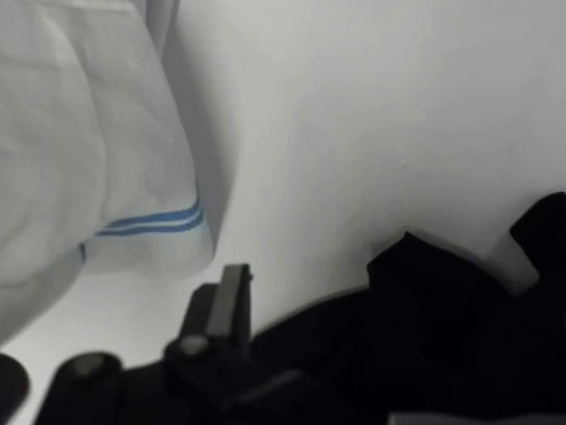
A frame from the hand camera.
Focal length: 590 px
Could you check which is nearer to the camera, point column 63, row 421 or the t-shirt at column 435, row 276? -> Of point column 63, row 421 and the t-shirt at column 435, row 276, the camera is closer to point column 63, row 421.
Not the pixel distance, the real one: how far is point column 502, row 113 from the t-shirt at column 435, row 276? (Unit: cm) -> The real-world distance between point column 502, row 113 and the t-shirt at column 435, row 276 is approximately 10.3 centimetres.
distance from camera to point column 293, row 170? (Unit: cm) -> As far as I can tell, point column 293, row 170 is 34.7 centimetres from the camera.
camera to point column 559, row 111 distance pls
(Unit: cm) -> The estimated depth of point column 559, row 111 from the camera is 34.2 centimetres.
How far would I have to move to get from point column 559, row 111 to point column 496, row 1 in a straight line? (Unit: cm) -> The actual distance between point column 559, row 111 and point column 496, row 1 is close to 7.4 centimetres.
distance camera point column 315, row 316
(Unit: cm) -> In camera coordinates, point column 315, row 316 has a depth of 34.9 centimetres.
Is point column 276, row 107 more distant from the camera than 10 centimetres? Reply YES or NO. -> YES
